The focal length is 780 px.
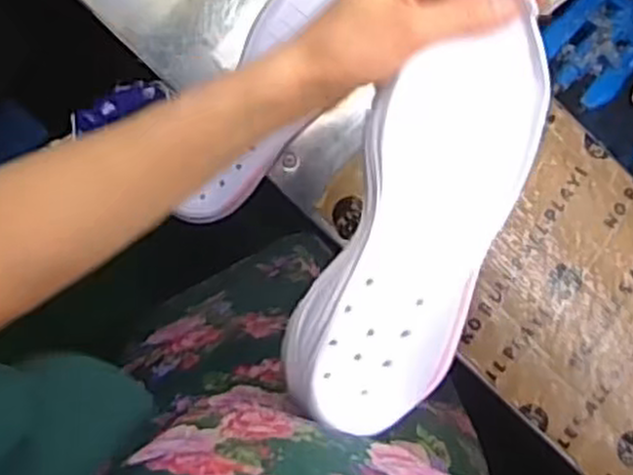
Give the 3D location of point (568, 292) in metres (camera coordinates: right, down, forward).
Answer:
(0.232, 0.050, 0.711)

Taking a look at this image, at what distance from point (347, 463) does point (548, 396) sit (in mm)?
425

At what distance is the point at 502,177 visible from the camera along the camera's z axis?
1.350 feet

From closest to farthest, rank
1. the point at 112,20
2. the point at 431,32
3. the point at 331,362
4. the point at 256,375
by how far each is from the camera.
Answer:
1. the point at 431,32
2. the point at 331,362
3. the point at 256,375
4. the point at 112,20

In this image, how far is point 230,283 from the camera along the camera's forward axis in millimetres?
622

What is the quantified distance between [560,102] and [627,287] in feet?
0.608

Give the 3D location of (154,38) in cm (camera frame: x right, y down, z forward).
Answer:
(-14.2, -17.6, 69.3)

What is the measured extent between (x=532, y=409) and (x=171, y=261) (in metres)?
0.355

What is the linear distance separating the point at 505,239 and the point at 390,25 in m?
0.385

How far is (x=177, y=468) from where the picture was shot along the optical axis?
31.2 centimetres

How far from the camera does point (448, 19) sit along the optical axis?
1.196ft

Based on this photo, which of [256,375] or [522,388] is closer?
[256,375]

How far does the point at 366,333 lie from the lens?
414 mm

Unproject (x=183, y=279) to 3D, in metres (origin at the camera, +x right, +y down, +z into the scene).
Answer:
(-0.120, 0.038, 0.716)

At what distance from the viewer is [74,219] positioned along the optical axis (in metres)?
0.387

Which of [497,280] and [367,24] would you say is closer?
[367,24]

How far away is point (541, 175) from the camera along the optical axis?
0.707 m

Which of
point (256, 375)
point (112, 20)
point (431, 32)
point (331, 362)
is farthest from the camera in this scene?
point (112, 20)

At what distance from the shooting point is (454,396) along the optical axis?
68.9cm

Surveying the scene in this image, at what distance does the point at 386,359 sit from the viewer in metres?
0.419

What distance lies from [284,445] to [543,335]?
0.427 meters

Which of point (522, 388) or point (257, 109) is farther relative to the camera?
point (522, 388)

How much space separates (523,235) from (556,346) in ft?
0.348
